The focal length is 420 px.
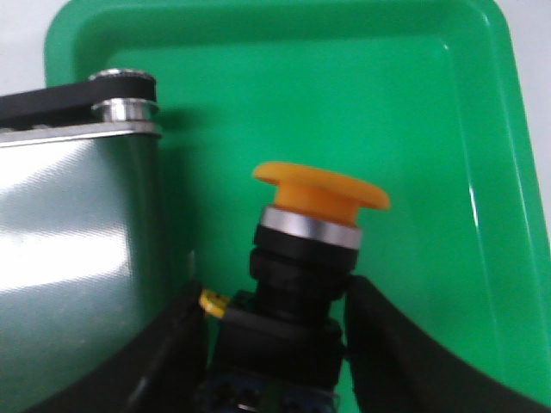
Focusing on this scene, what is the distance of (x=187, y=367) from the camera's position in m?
0.073

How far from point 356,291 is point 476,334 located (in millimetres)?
198

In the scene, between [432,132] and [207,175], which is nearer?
[207,175]

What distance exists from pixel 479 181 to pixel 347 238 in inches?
7.93

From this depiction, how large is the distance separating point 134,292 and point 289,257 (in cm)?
9.1

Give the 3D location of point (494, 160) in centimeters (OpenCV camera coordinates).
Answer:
(13.8, -2.3, 26.7)

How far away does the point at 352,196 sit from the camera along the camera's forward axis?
0.111 m

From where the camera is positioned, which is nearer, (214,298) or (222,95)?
(214,298)

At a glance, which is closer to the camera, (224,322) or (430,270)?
(224,322)

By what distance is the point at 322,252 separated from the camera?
106 mm

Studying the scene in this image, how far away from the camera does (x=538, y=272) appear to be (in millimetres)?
250

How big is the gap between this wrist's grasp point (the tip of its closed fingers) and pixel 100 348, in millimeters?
91

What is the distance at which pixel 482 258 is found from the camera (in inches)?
10.77

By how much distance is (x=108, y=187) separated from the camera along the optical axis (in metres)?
0.174

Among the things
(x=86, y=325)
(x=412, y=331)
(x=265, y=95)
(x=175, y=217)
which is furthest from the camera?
(x=265, y=95)

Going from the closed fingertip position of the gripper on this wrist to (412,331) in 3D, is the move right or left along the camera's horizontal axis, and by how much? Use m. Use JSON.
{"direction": "right", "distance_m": 0.026}

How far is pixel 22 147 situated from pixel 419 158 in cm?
22.2

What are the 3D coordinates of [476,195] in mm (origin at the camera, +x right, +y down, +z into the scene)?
(132, -1, 276)

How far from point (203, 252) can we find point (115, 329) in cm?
7.8

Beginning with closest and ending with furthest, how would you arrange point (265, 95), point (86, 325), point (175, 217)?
point (86, 325), point (175, 217), point (265, 95)

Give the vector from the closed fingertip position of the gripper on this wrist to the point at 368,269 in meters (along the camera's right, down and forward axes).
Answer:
(0.056, 0.013, 0.142)

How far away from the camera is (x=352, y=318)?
0.357 ft

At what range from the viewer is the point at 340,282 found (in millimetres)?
110

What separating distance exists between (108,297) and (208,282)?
0.075m

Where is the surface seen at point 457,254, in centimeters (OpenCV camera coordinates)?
(11.8, 3.7, 27.1)

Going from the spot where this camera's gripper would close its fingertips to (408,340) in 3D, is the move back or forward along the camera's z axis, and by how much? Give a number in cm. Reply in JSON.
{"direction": "back", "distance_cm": 3.3}

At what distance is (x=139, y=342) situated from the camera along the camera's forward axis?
0.085 m
